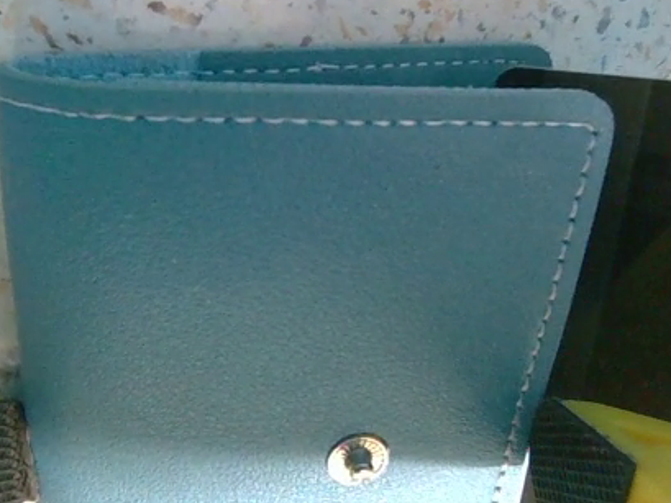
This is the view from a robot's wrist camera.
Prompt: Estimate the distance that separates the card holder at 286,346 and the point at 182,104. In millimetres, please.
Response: 33 mm

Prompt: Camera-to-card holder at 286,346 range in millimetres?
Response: 81 mm

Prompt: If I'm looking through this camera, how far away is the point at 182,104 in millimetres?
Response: 65 mm

